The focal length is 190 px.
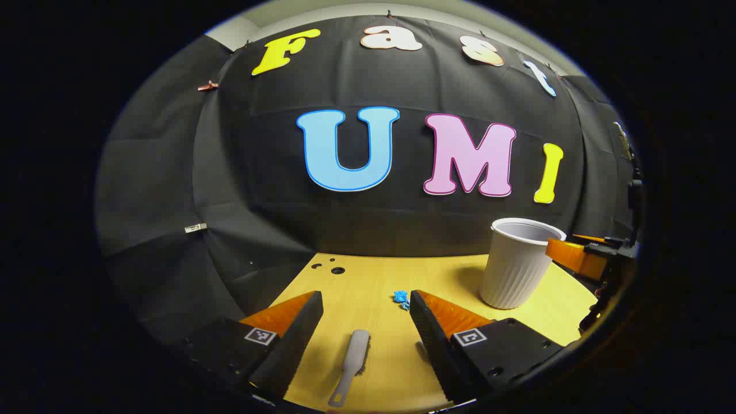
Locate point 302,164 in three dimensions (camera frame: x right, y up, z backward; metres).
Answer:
(-0.233, 0.188, -0.609)

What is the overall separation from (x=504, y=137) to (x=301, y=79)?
2.597 ft

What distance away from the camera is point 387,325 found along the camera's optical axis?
0.382 meters

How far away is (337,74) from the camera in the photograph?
1.550 ft

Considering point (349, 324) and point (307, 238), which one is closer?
point (349, 324)

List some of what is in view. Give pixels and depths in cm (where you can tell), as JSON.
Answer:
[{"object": "small broom", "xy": [352, 362]}, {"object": "black cloth wall", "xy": [172, 172]}, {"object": "garbage bin", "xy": [515, 263], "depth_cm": 32.7}, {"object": "tabletop", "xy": [368, 282], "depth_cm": 59.4}]

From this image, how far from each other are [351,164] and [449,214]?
0.416 metres

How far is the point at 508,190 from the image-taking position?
1.857 ft

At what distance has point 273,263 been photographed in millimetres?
697

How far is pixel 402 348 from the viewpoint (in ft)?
0.980

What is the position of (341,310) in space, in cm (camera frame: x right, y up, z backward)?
(-7.3, -31.7, -44.3)

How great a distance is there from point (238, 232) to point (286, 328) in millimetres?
698

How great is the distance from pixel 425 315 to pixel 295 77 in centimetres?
80.9

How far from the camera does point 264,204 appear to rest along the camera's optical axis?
0.671 meters

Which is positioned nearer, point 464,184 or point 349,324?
point 349,324

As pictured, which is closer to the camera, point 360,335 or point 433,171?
point 360,335

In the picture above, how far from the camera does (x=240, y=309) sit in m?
0.514

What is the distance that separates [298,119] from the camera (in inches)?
21.25
